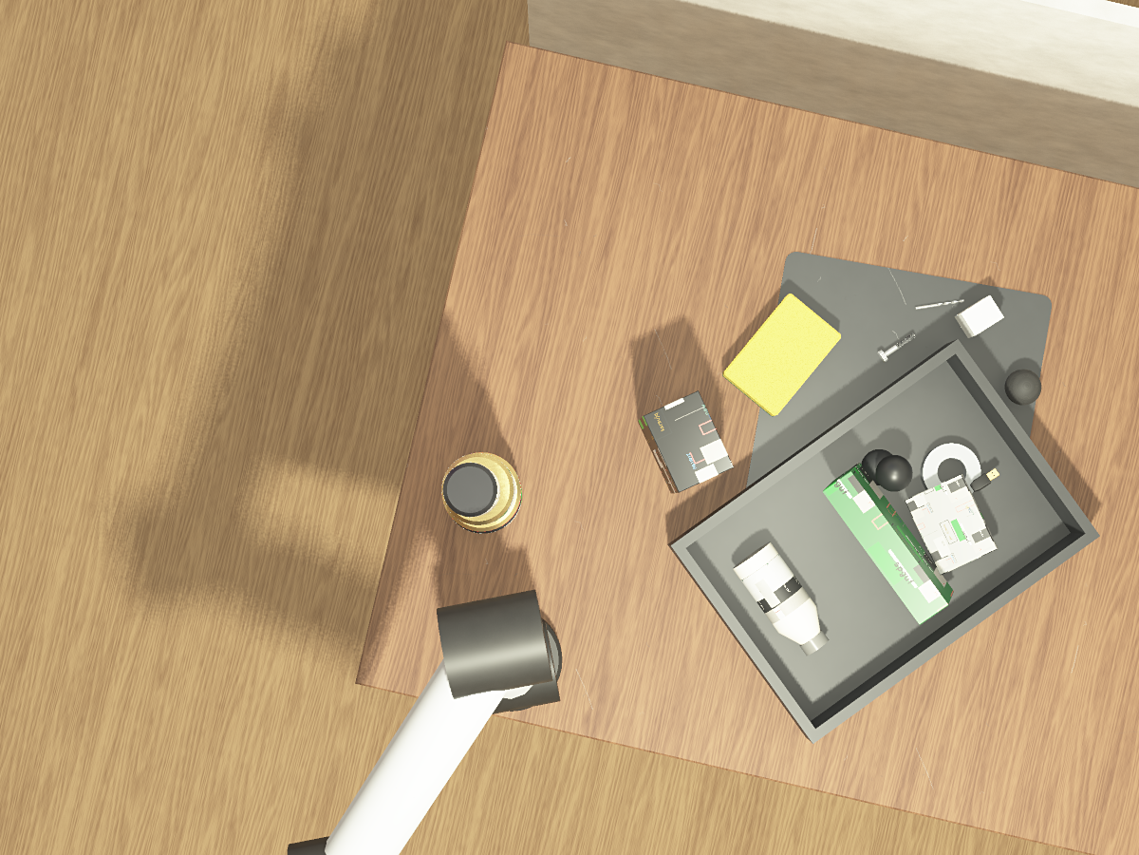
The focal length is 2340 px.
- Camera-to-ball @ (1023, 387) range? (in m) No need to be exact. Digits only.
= 2.5
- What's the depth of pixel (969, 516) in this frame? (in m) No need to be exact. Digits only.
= 2.5
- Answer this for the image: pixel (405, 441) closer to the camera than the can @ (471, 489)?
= No
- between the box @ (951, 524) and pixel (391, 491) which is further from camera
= pixel (391, 491)
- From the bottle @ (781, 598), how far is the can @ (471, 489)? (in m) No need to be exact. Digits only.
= 0.4
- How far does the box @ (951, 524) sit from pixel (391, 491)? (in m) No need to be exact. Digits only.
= 1.1
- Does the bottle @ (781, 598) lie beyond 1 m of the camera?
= Yes
